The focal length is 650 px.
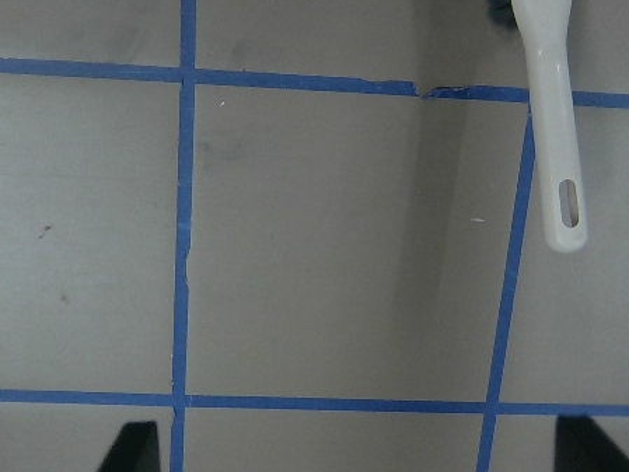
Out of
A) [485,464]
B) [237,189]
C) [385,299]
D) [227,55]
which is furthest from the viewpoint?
[485,464]

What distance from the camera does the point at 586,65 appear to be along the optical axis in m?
0.438

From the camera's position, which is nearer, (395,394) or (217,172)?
(217,172)

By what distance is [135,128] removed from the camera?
431 mm

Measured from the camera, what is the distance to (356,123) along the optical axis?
1.442 ft

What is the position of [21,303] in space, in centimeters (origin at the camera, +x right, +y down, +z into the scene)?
(-20.8, 4.8, 46.3)

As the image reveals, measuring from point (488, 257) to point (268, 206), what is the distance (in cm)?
16.4

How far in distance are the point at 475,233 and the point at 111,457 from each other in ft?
1.232

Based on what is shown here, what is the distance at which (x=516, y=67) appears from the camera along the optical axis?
1.429ft

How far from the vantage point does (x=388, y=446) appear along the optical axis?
515 millimetres

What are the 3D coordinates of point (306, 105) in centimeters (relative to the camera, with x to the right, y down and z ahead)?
(-0.6, -8.8, 43.4)

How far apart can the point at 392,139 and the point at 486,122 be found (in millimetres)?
66

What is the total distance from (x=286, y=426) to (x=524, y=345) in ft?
0.626

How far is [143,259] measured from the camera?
1.505ft

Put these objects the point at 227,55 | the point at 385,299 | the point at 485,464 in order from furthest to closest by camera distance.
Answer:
the point at 485,464, the point at 385,299, the point at 227,55

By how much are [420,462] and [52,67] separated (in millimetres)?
398

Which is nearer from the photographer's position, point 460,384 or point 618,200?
point 618,200

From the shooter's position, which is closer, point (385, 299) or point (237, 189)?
point (237, 189)

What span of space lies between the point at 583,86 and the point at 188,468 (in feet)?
1.328

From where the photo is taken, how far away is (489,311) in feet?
1.597

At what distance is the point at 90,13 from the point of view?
408mm

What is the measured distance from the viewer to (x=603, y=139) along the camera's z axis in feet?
1.487

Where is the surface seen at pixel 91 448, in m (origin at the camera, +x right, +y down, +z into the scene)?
(-0.168, 0.161, 0.500)
